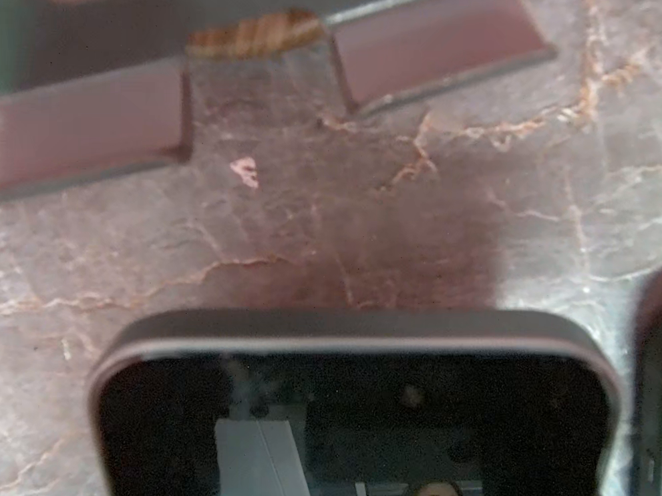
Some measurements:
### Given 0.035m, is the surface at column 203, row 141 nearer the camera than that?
No

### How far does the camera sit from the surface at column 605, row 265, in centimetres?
8.6cm

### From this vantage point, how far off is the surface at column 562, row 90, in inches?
3.1in

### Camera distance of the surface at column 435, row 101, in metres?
0.080m

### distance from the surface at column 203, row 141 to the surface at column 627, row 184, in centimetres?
8.0cm

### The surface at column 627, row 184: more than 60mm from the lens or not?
Yes

